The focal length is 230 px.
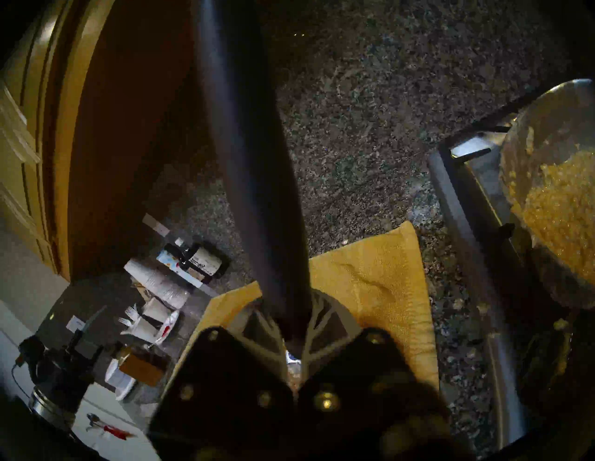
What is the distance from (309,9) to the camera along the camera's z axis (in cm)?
32.7

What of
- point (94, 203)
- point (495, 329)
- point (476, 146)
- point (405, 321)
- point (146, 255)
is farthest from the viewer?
point (146, 255)

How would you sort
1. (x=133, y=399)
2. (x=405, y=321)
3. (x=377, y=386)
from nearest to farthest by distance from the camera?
1. (x=377, y=386)
2. (x=405, y=321)
3. (x=133, y=399)

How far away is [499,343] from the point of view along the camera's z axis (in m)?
0.154

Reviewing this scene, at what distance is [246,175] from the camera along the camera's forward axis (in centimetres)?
6.3

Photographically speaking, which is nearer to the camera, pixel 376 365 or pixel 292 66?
pixel 376 365

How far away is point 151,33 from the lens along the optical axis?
0.817 ft

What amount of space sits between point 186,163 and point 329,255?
0.473 meters

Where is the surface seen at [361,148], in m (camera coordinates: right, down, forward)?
(0.147, -0.174, 0.478)

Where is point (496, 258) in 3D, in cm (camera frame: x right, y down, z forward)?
(21.0, 3.1, 20.4)

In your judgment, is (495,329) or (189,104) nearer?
(495,329)

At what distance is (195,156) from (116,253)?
828 millimetres

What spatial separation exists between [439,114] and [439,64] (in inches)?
3.67

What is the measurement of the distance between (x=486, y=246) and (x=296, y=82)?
1.374 ft

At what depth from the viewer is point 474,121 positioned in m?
0.378

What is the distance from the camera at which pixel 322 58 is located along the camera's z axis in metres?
0.380

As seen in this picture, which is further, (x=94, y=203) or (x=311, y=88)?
(x=94, y=203)

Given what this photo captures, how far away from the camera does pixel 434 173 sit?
0.374m

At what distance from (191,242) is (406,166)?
782mm

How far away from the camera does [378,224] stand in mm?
402

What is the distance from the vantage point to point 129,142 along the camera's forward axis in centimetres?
49.0

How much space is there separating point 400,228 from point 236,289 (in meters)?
0.478

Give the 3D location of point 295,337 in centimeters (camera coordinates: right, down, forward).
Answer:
(0.1, 4.8, 9.7)
